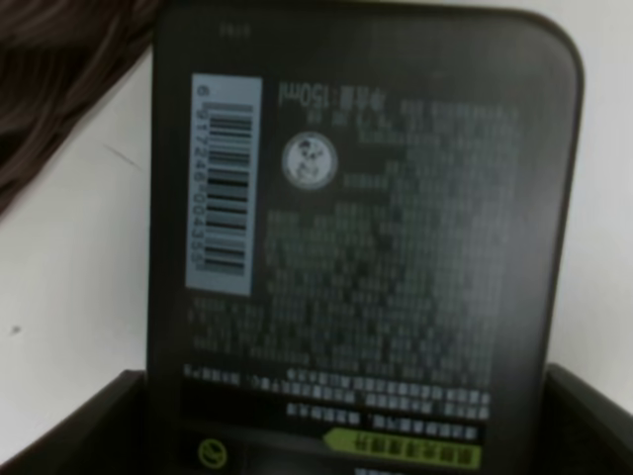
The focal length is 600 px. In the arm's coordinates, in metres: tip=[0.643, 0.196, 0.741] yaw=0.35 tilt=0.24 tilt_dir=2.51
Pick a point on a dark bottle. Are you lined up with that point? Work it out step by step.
Dark bottle: at (361, 248)
Where the gripper would land: (338, 388)
Error right in the image ~ 0.005 m
Error up in the image ~ 0.034 m
Image right, in the arm's axes = (cos(yaw), sin(yaw)) = (cos(0.35), sin(0.35)) = (0.939, 0.343)
Image up, in the arm's axes = (-sin(yaw), cos(yaw)) = (-0.343, 0.939)
Move = error right * image right + error up * image up = 0.005 * (0.939, 0.343) + 0.034 * (-0.343, 0.939) = (-0.007, 0.034) m
Goal = tip + move = (0.643, 0.196) + (-0.007, 0.034) = (0.636, 0.230) m
Distance to move = sqrt((-0.007)**2 + 0.034**2) = 0.035 m
Lined up (within 0.02 m)? 0.035 >= 0.02, so no
